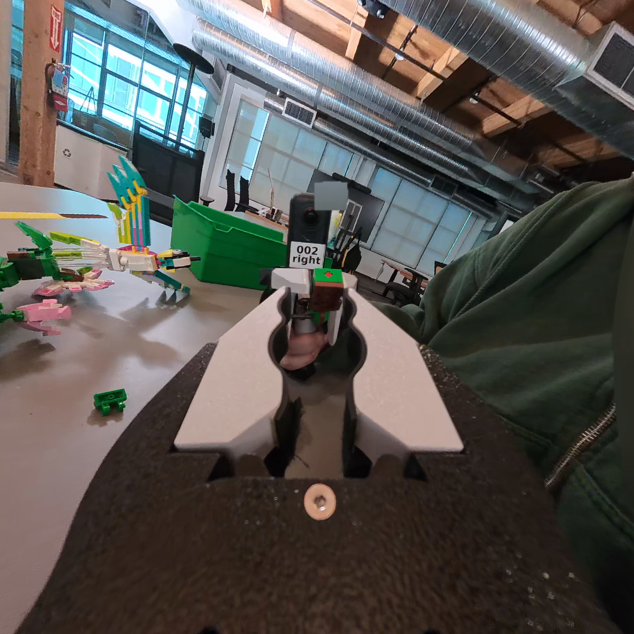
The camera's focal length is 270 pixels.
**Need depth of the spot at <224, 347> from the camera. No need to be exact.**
The camera is 9 centimeters from the spot at <224, 347>.

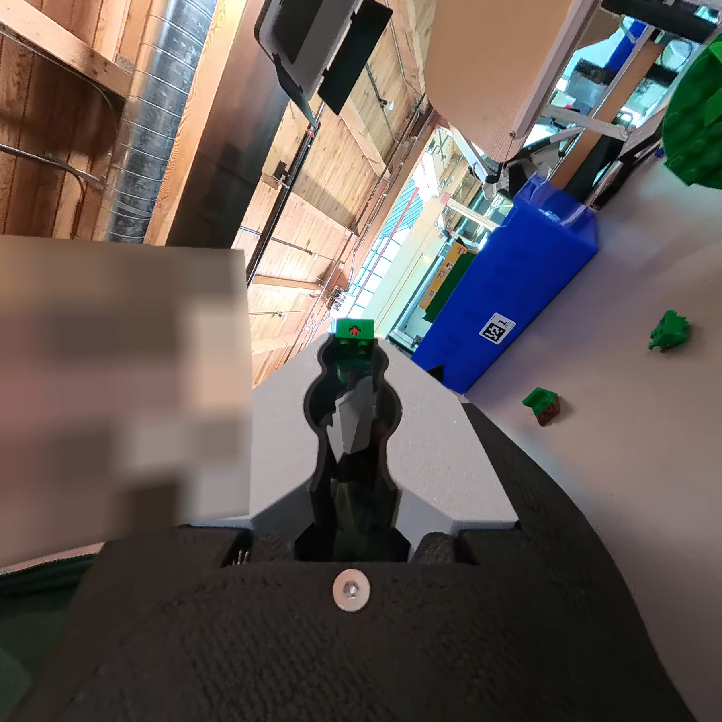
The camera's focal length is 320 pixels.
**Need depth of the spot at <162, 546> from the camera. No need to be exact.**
The camera is 6 centimeters from the spot at <162, 546>.

